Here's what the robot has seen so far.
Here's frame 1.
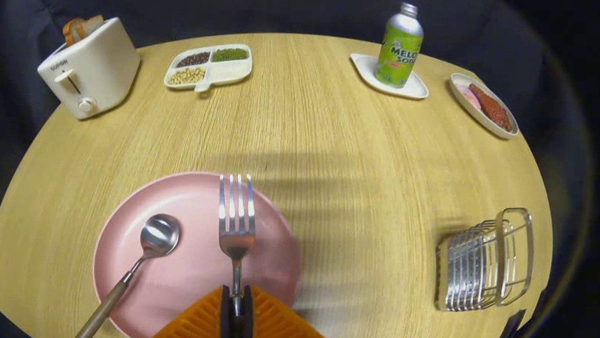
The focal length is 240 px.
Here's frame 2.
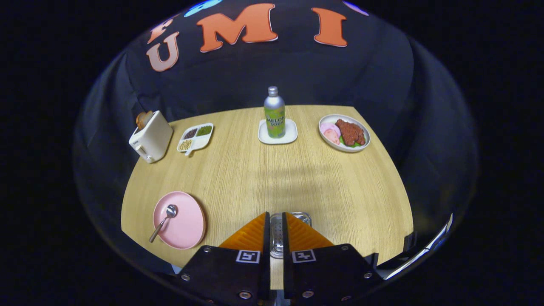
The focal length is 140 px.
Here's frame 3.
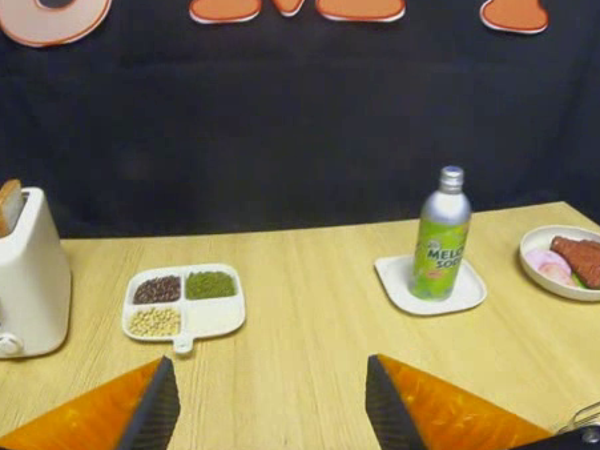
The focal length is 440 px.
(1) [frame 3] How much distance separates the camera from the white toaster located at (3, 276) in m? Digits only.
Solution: 0.377
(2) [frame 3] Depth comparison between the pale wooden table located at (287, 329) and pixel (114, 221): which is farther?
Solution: pixel (114, 221)
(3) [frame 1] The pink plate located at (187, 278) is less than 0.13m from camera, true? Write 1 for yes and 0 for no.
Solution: 0
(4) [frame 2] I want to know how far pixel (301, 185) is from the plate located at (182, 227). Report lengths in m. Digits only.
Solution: 0.358
